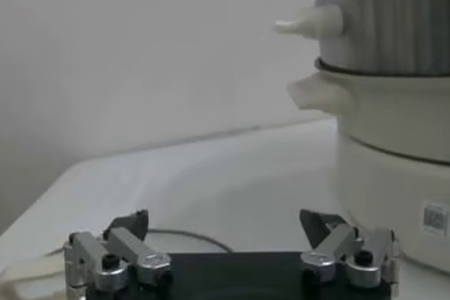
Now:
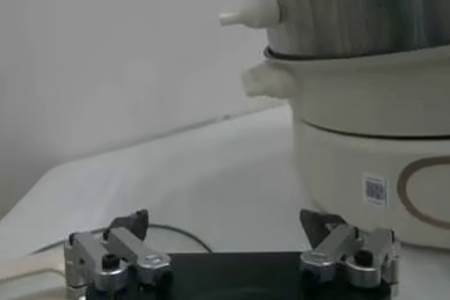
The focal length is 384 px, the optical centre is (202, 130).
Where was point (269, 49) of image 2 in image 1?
[321, 61]
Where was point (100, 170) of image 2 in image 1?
[125, 171]
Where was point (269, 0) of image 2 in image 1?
[334, 12]
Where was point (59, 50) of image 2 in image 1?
[94, 47]
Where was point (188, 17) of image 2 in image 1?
[226, 24]
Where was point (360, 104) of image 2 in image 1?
[426, 127]
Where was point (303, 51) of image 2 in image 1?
[363, 66]
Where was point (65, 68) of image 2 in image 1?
[98, 66]
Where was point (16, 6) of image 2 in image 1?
[56, 0]
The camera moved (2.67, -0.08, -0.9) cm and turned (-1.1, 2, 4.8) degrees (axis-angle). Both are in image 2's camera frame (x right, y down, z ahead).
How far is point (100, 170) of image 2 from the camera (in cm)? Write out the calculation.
Match in image 1: (125, 171)
Lens distortion: small
Corrected for the turn = (125, 171) rotated by (1.1, -2, -4.8) degrees = (115, 171)
Shift in x = 115 - 100 = 15 px
Pixels from centre = 115 - 202 = -87 px
Depth = (focal length * move right - pixels from centre * move ahead) / shift = (384 * 2.67 - (-87) * (-0.9)) / 15 = (1025.28 - 78.3) / 15 = 946.98 / 15 = 63.1 cm
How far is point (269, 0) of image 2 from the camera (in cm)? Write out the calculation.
Match in image 1: (334, 12)
Lens distortion: small
Corrected for the turn = (334, 12) rotated by (1.1, -2, -4.8) degrees = (309, -5)
Shift in x = 309 - 269 = 40 px
Pixels from centre = 309 - 202 = 107 px
Depth = (focal length * move right - pixels from centre * move ahead) / shift = (384 * 2.67 - 107 * (-0.9)) / 40 = (1025.28 - (-96.3)) / 40 = 1121.58 / 40 = 28.0 cm
